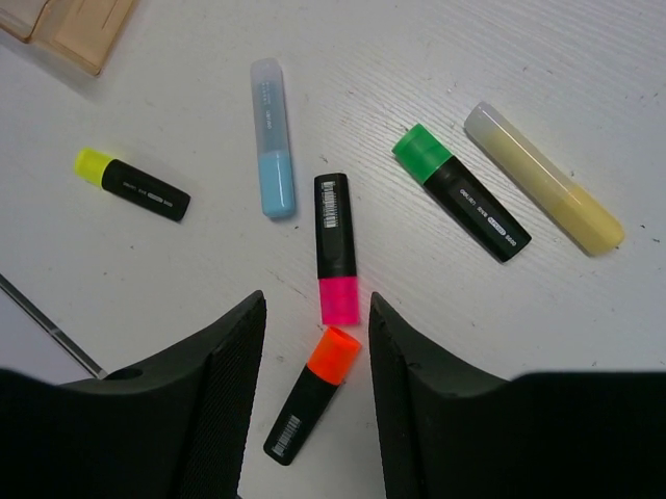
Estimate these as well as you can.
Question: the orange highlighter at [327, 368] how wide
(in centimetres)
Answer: about 2.6 centimetres

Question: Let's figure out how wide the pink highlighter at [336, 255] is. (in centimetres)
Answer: about 2.6 centimetres

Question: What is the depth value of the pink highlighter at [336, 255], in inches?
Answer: about 11.0 inches

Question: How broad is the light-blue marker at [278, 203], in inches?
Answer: about 0.9 inches

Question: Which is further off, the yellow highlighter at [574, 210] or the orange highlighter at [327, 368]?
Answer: the orange highlighter

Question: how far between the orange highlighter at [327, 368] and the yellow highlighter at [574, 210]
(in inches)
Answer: about 7.3 inches

